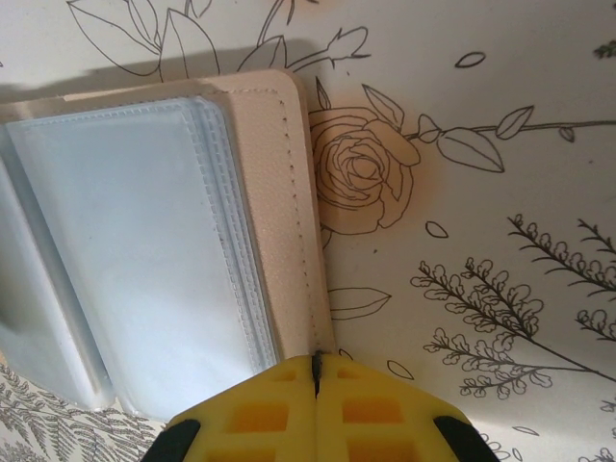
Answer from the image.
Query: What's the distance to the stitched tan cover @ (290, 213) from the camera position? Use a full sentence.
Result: The range from the camera to the stitched tan cover @ (290, 213) is 76mm.
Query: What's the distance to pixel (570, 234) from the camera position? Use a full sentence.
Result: The range from the camera to pixel (570, 234) is 64mm.
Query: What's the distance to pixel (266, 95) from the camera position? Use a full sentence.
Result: The range from the camera to pixel (266, 95) is 69mm.
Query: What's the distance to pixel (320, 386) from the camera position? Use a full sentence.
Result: The range from the camera to pixel (320, 386) is 74mm.
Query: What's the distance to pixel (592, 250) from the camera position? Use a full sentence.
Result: The range from the camera to pixel (592, 250) is 63mm.
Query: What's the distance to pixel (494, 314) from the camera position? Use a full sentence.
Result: The range from the camera to pixel (494, 314) is 74mm.
